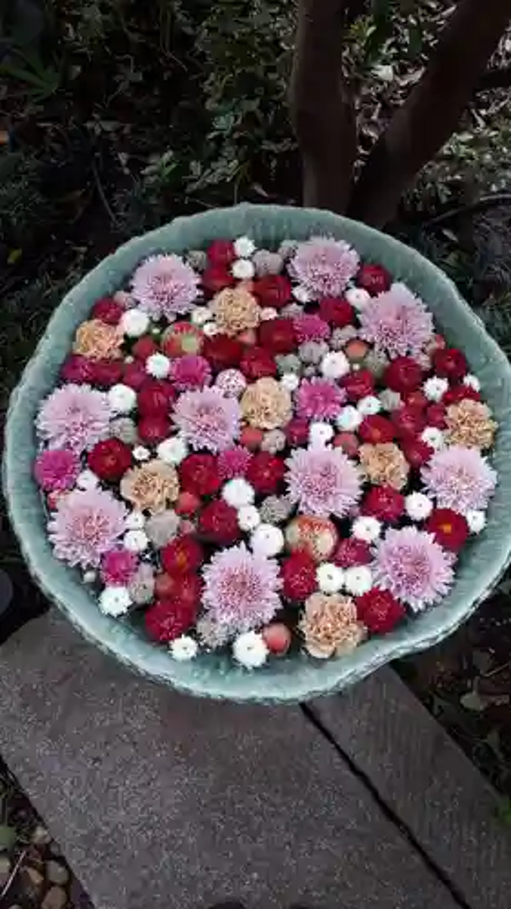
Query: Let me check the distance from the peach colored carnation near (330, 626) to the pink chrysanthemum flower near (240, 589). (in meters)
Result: 0.08
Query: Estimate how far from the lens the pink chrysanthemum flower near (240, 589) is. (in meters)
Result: 1.54
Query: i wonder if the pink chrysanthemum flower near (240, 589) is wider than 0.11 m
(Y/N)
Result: N
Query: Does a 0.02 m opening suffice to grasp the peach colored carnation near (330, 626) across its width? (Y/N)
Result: N
